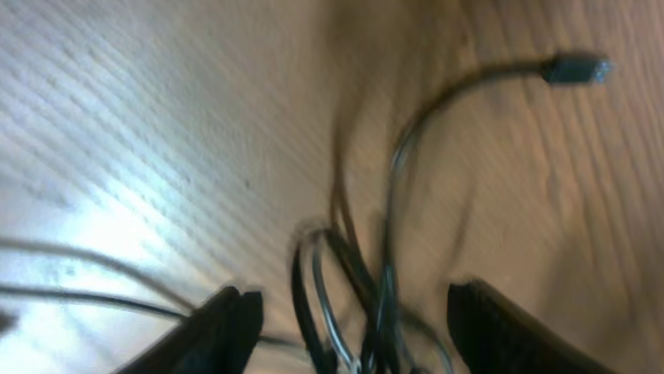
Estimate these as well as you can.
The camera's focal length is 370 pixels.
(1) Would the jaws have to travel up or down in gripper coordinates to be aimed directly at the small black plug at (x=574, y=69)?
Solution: up
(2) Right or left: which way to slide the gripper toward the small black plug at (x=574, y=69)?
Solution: right
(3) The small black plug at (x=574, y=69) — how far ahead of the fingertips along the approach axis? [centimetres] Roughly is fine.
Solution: 14
